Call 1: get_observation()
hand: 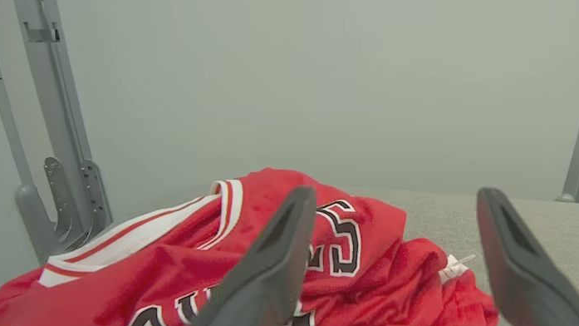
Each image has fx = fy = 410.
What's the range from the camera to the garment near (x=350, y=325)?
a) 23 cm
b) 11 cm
a

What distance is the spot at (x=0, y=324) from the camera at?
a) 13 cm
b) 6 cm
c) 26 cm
c

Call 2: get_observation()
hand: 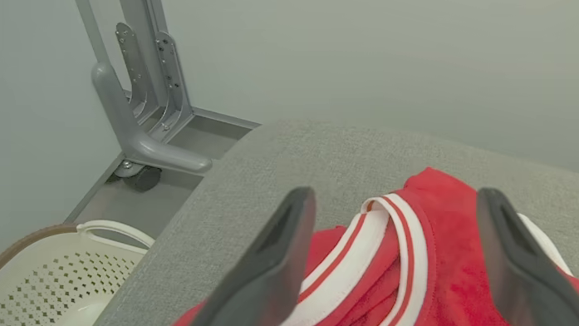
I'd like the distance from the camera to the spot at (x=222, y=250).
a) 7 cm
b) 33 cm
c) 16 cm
b

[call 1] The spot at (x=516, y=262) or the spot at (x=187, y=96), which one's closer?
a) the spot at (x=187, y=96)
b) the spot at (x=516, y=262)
b

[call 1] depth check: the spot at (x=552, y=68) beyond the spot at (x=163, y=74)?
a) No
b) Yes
a

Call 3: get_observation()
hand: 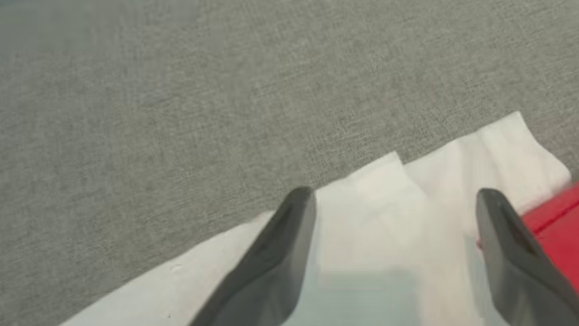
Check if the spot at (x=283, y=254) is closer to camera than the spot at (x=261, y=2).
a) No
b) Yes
b

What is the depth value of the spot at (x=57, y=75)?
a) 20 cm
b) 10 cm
a

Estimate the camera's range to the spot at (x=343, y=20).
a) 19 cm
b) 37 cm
a

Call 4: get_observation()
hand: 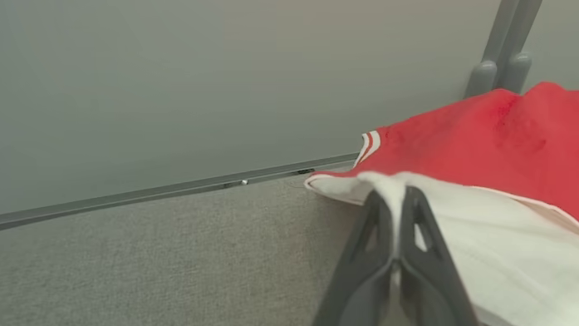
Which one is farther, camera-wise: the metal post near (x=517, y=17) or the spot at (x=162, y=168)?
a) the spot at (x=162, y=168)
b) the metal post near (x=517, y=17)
a

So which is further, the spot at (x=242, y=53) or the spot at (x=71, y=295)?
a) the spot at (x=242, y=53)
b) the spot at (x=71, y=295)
a

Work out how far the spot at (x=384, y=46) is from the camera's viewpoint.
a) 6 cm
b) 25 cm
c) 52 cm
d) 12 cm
c

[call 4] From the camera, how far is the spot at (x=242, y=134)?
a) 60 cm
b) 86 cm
a

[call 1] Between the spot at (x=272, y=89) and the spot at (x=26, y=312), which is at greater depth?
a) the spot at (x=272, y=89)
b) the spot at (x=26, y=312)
a

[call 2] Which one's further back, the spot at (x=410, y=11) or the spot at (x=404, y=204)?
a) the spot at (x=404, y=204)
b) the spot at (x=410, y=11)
b

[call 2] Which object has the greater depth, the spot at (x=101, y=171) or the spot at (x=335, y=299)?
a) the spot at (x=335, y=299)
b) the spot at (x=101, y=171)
b

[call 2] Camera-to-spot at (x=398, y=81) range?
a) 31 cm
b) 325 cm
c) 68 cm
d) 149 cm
c

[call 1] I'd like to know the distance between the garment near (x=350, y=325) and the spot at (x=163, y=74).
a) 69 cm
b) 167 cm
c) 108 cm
a

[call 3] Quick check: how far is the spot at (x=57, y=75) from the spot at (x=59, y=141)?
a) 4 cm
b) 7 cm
a

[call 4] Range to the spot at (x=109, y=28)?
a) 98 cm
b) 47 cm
b

